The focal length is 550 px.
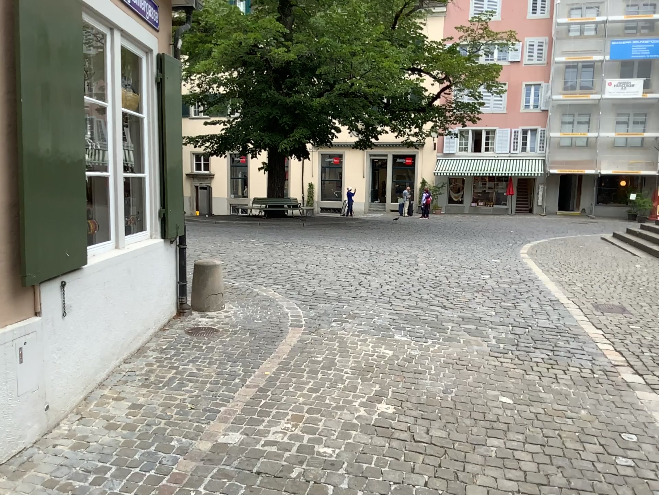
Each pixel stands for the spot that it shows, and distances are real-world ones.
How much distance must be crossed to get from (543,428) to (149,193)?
11.0ft

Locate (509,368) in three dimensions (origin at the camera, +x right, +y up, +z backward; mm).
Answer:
(1486, -967, -4383)

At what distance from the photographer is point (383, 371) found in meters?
4.16

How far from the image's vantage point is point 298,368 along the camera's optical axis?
409 centimetres

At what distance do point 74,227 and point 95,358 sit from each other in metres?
0.85

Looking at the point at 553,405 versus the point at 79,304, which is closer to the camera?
the point at 79,304

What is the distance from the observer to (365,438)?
10.0 ft

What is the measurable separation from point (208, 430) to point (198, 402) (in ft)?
1.22

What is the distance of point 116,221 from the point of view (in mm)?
3943

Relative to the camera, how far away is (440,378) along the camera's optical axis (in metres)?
4.06

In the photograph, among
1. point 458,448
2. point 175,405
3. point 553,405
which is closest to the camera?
point 458,448

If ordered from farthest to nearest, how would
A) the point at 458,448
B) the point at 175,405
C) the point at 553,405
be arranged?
the point at 553,405 > the point at 175,405 > the point at 458,448

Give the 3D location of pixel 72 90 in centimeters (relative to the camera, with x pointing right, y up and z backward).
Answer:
(-131, 82, -286)

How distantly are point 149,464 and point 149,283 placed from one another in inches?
77.2

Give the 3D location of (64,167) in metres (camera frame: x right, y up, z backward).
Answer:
(-1.35, 0.42, -2.85)

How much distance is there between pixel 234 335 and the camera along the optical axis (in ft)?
15.5

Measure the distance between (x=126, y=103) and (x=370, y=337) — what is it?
281cm

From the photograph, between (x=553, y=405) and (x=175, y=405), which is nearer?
(x=175, y=405)

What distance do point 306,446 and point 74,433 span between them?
121cm

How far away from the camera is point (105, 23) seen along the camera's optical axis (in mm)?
3488

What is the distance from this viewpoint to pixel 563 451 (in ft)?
9.95

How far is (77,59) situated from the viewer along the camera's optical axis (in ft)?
9.48
